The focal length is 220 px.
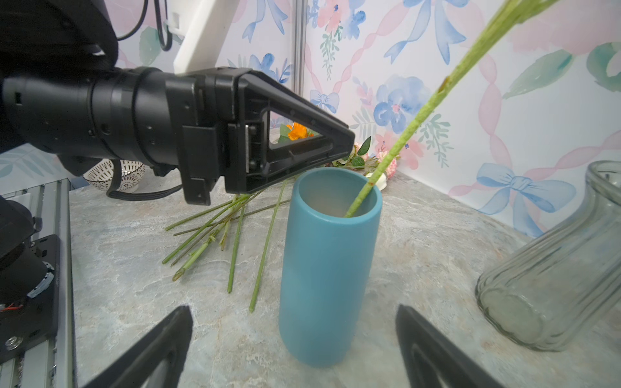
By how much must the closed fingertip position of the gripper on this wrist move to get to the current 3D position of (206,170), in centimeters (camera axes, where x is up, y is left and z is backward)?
(6.2, 4.7, -2.5)

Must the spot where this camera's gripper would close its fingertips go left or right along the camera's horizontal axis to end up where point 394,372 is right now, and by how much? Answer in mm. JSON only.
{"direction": "right", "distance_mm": 124}

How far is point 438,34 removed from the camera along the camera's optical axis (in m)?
0.470

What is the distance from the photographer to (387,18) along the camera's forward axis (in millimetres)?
535

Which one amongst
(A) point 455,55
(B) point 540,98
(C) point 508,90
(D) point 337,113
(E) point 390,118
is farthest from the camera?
(D) point 337,113

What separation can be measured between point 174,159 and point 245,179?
48 millimetres

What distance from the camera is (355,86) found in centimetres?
66.2

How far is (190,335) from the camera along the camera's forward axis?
0.094m

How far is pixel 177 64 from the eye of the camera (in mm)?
112

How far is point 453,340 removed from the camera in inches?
11.49

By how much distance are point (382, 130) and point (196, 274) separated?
1.928 feet

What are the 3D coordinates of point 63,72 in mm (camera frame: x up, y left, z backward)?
(65, 132, -125)

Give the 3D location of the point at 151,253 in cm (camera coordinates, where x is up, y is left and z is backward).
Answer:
(-9.9, 24.9, -38.3)

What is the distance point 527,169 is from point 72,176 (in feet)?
3.351

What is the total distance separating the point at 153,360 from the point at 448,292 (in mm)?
411

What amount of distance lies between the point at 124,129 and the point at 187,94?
57 millimetres

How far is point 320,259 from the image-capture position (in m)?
0.167

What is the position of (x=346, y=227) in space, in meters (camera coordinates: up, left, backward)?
(-0.022, -0.036, -0.148)

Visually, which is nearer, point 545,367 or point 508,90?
point 545,367

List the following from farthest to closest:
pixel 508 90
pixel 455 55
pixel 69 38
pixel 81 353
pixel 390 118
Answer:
1. pixel 390 118
2. pixel 455 55
3. pixel 508 90
4. pixel 81 353
5. pixel 69 38

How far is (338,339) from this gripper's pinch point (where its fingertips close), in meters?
0.173

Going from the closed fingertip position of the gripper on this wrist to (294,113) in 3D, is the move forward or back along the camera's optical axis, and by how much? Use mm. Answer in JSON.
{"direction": "forward", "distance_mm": 35}

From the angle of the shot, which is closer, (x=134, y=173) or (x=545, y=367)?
(x=545, y=367)

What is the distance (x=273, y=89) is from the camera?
0.121m

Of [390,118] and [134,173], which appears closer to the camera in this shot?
[134,173]

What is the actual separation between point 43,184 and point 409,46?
92.7 centimetres

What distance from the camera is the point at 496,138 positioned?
453mm
